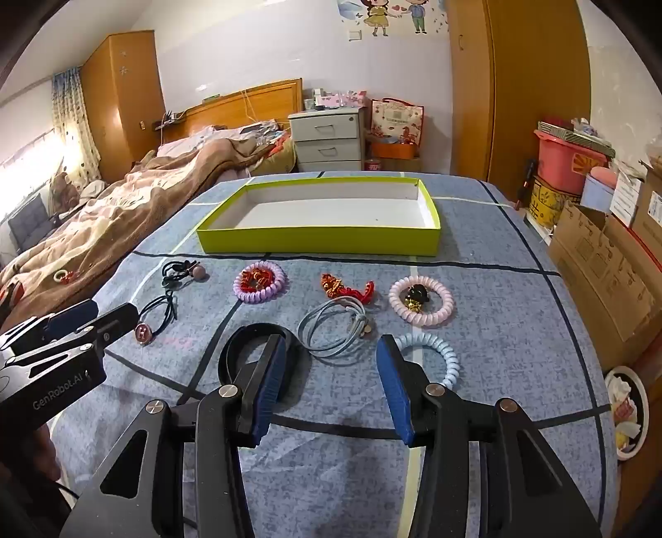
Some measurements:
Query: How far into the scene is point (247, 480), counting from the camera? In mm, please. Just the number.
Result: 104
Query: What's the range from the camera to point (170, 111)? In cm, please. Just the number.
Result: 161.9
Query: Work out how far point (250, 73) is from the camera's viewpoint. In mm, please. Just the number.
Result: 1411
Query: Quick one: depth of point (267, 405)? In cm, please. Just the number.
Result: 8.0
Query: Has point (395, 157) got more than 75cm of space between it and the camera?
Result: yes
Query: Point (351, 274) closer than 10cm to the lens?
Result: no
